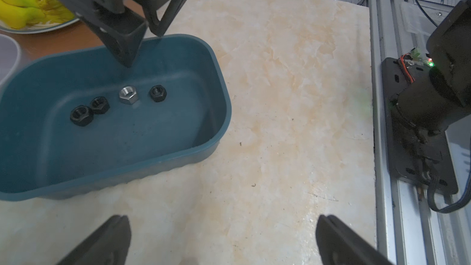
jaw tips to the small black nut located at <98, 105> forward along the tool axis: 17.9 centimetres
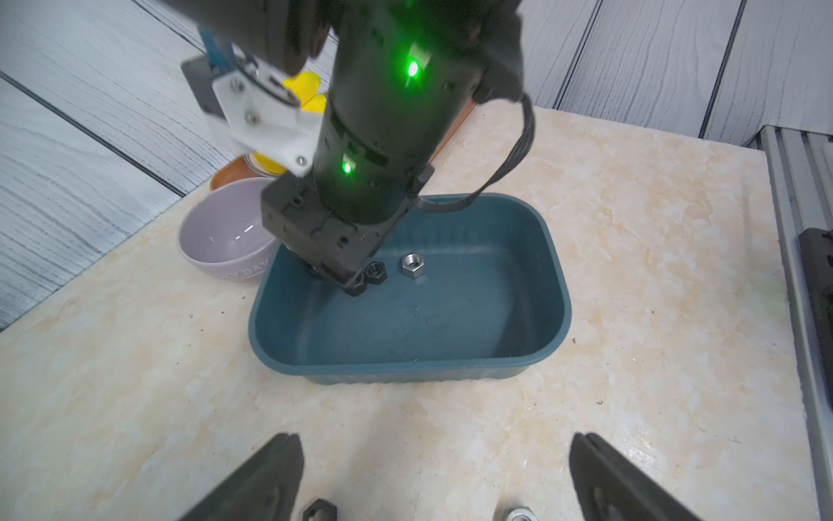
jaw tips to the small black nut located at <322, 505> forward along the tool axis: 4.7 centimetres
